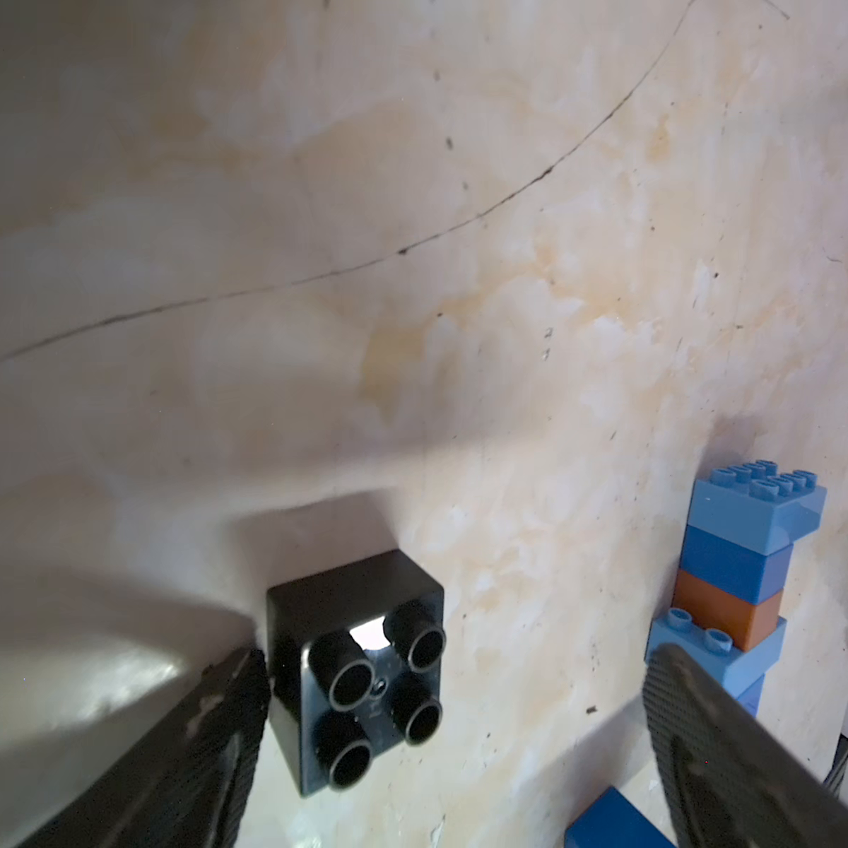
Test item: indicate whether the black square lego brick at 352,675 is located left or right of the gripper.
left
